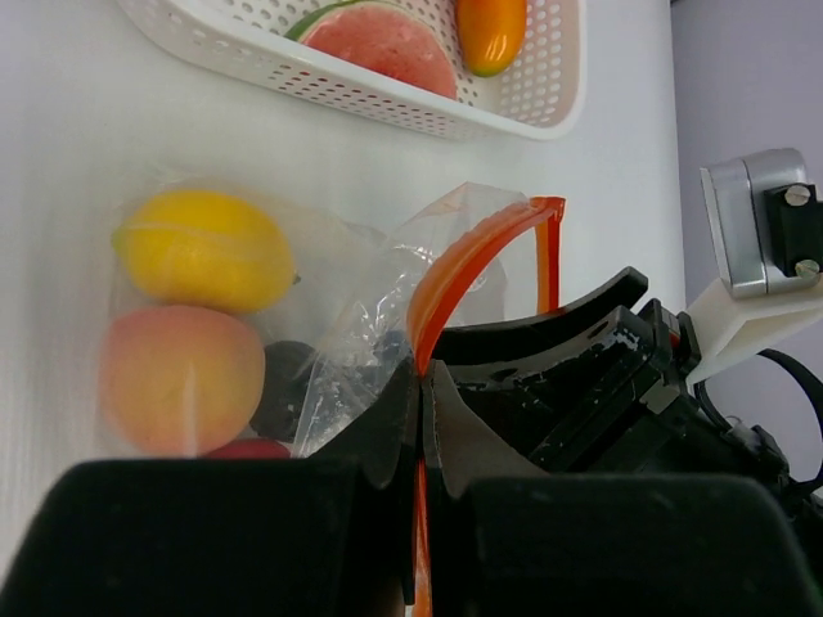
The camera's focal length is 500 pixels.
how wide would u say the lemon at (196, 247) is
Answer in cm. 5.8 centimeters
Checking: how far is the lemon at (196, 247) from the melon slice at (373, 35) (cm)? 19.3 centimeters
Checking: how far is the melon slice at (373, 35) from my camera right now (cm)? 33.2 centimeters
